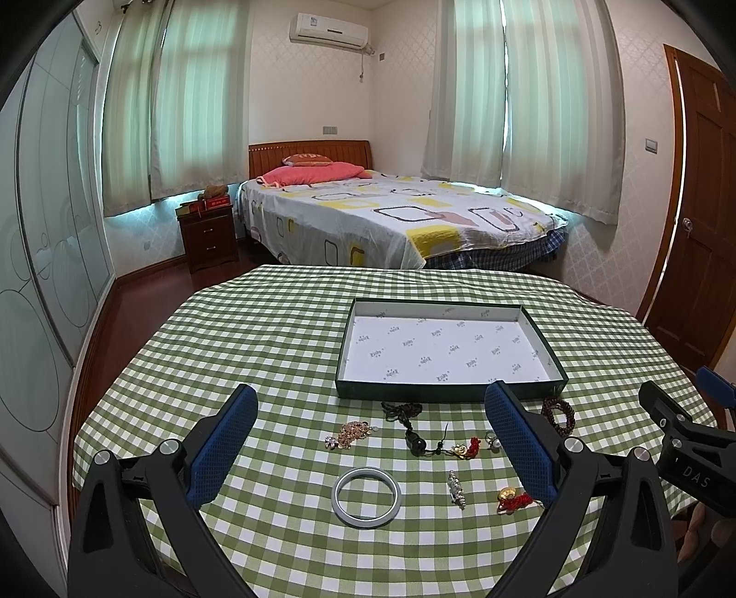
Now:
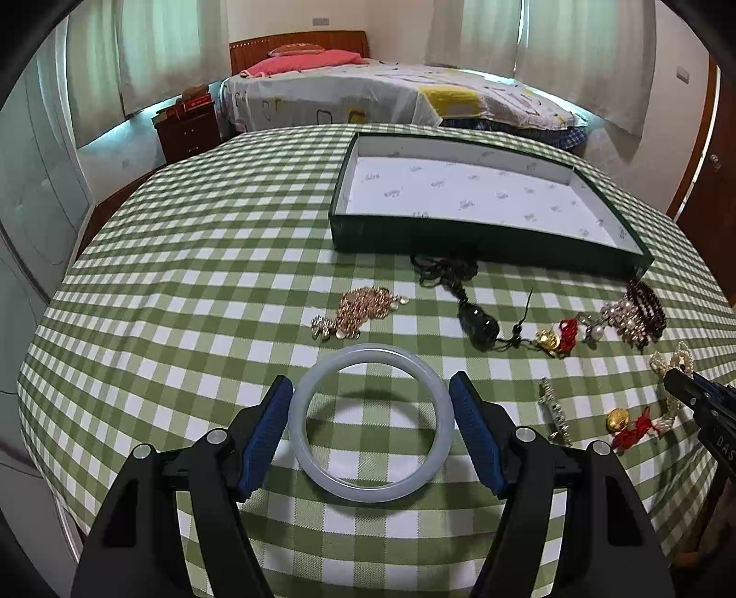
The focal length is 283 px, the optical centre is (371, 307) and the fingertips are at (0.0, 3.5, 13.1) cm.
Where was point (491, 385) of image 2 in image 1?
[418, 474]
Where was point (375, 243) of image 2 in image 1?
[361, 395]
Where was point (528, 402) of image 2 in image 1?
[441, 482]
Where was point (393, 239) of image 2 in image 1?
[372, 393]
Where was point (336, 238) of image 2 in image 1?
[339, 390]
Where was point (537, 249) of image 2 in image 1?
[464, 394]
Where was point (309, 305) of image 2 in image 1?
[323, 429]
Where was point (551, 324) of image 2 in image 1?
[465, 440]
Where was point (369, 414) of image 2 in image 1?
[353, 485]
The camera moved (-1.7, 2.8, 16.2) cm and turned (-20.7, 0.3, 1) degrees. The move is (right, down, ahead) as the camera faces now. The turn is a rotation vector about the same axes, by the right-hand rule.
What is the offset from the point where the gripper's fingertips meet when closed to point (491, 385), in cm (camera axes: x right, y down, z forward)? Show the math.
In image 1: (418, 474)
Lens distortion: noticeable, but triangulation still works here
Corrected for the turn = (418, 474) rotated by (20.7, -0.3, -1) degrees = (412, 355)
Parallax in x = 412 - 491 = -79 px
Pixels from centre = 412 - 371 = 41 px
Depth = (focal length · move right - pixels from centre · move ahead) / parallax = (283 · (-1.7) - 41 · 16.2) / (-79) = (-481.1 - 664.2) / (-79) = -1145.3 / (-79) = 14.5 cm
Right of the camera ≈ 6.7 cm
Down from the camera ≈ 4.4 cm
From the fingertips = (right, down, depth) - fingertips = (6.7, 4.4, 14.5) - (0.0, 3.5, 13.1) = (6.7, 0.9, 1.4) cm
Would the fingertips close on that exact spot? no
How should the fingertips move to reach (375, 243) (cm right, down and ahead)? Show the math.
In image 1: (361, 395)
Lens distortion: too large to triangulate
Depth ≈ 20.5 cm
Right of the camera ≈ 0.3 cm
Down from the camera ≈ -4.8 cm
From the fingertips = (right, down, depth) - fingertips = (0.3, -4.8, 20.5) - (0.0, 3.5, 13.1) = (0.3, -8.3, 7.4) cm
Would the fingertips close on that exact spot? no
